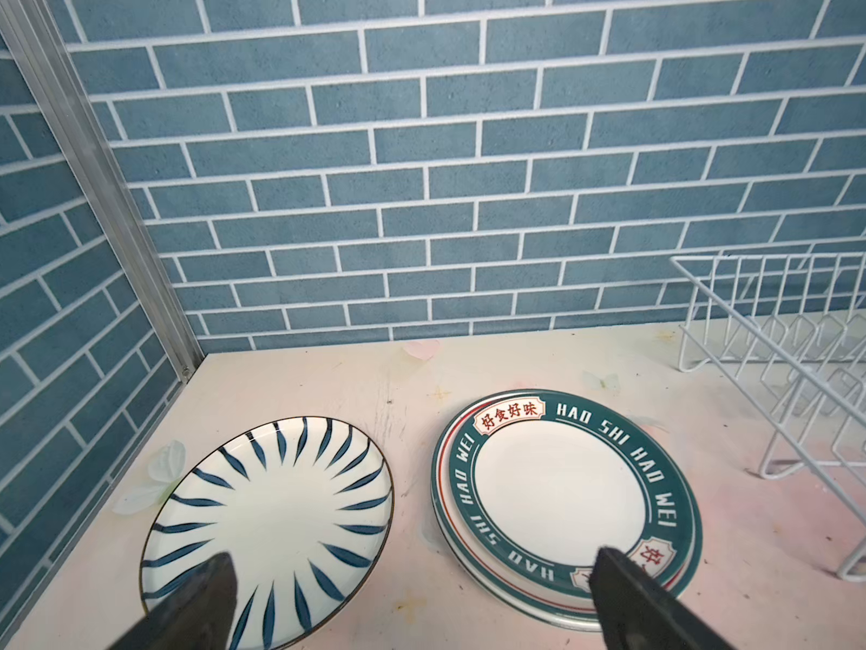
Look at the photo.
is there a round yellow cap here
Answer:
Nope
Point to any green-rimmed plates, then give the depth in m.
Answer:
(559, 494), 0.310 metres
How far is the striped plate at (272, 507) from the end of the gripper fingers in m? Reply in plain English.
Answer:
approx 0.282 metres
